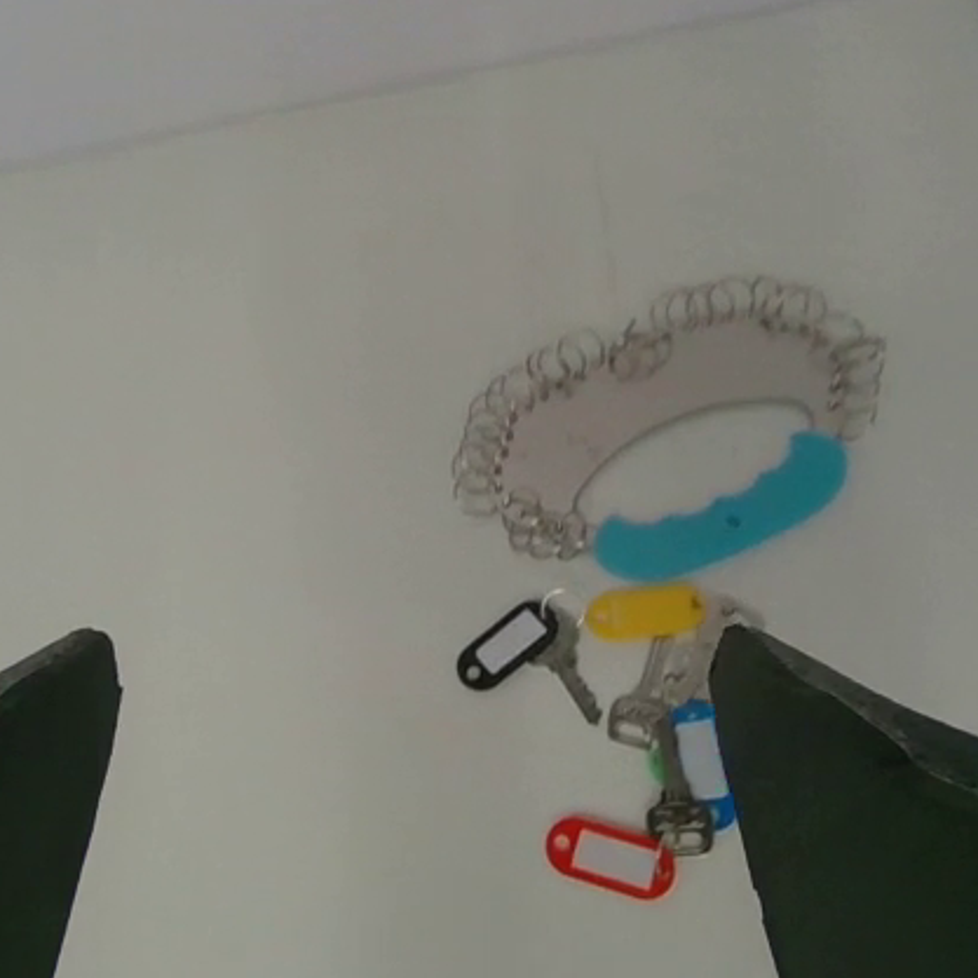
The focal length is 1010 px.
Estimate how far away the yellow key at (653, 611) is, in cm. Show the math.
True size ≈ 4.8 cm
Edge pixels: (587, 617), (703, 608)
Size in pixels = √((703 - 587)² + (617 - 608)²) = 116 px
Distance = focal length × true size / size in pixels = 1010 × 4.8 / 116 = 41.8 cm
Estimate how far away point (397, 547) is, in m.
0.464
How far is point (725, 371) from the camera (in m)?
0.471
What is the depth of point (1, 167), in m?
0.667
